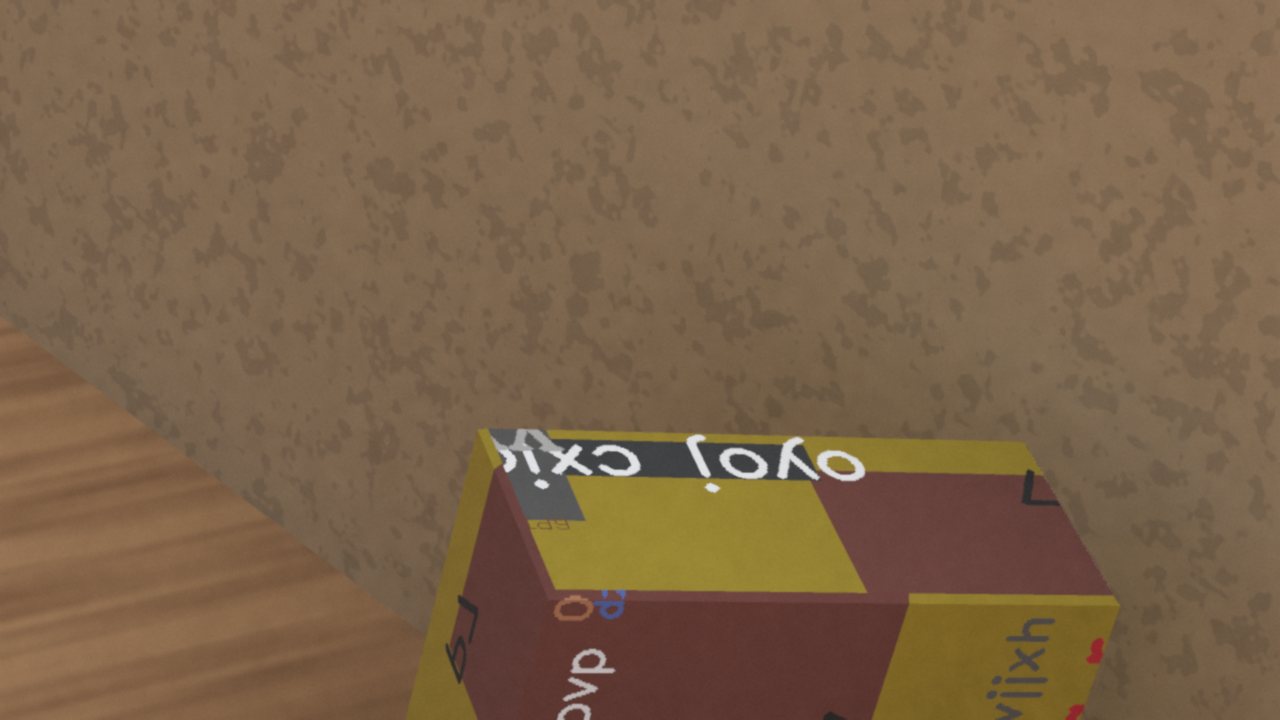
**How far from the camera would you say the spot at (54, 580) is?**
58.3 cm.

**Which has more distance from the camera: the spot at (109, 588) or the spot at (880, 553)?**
The spot at (109, 588).

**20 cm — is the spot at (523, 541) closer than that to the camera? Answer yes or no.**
No.

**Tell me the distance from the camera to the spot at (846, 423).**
52.9 cm.

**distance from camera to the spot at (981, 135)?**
50.2 cm.

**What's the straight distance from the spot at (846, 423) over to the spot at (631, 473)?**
6.5 cm.

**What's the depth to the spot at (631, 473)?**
47.0 cm.

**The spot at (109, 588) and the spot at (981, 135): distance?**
15.2 cm.

